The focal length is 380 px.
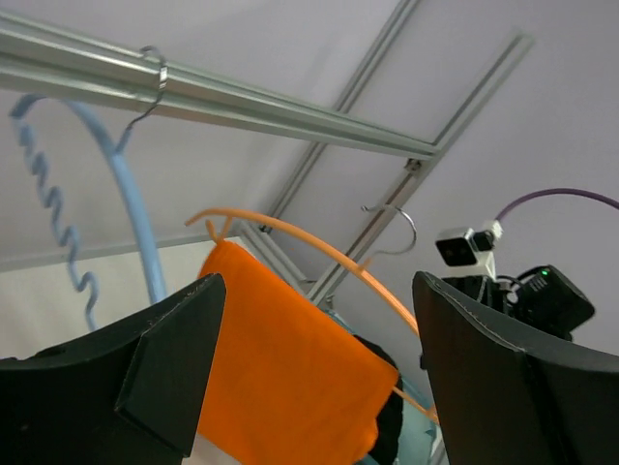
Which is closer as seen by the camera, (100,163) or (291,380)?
(291,380)

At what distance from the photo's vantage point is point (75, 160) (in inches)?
23.54

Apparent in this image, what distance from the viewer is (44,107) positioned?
51.2cm

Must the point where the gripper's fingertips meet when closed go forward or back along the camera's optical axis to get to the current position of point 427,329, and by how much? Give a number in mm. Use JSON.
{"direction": "back", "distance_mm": 22}

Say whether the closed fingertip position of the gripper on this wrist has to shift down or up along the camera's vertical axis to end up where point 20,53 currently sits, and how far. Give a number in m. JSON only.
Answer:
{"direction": "up", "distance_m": 0.106}

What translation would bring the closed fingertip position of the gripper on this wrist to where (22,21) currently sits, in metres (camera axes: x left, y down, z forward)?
(0.140, -0.120, 0.030)

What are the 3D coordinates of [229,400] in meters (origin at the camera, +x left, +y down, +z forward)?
(0.097, 0.192, 0.431)

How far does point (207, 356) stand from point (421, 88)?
0.888 m

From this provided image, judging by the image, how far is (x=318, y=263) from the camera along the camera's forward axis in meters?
1.098

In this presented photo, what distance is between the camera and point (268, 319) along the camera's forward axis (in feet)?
1.341

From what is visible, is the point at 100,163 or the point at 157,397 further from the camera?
the point at 100,163

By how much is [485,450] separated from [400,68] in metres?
0.943

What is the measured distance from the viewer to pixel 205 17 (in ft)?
1.908

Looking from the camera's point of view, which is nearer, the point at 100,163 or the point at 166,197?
the point at 100,163

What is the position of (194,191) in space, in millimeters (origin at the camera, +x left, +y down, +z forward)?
(268, -94, 847)

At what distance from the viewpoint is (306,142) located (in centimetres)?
102.0

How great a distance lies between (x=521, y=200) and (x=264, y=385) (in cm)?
65.9

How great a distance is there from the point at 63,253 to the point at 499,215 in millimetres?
874

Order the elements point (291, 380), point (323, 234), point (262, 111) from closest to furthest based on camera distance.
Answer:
point (262, 111) → point (291, 380) → point (323, 234)

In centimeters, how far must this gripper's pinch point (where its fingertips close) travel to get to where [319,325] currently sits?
25.3

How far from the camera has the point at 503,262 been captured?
82.6 cm

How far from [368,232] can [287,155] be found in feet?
1.066

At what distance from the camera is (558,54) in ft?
2.378

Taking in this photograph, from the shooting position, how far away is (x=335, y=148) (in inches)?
40.33

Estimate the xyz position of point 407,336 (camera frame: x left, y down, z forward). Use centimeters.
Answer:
(-24.0, 26.6, 97.2)

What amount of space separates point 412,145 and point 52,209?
614mm

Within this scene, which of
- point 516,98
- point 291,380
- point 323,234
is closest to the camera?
point 291,380
